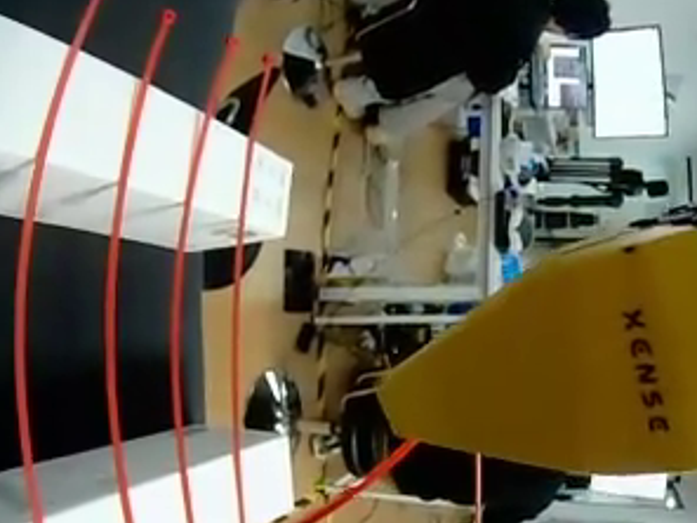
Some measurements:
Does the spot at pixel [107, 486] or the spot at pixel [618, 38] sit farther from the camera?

the spot at pixel [618, 38]

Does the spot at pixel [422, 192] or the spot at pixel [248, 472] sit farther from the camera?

the spot at pixel [422, 192]

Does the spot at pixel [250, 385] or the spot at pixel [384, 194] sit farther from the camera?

the spot at pixel [384, 194]

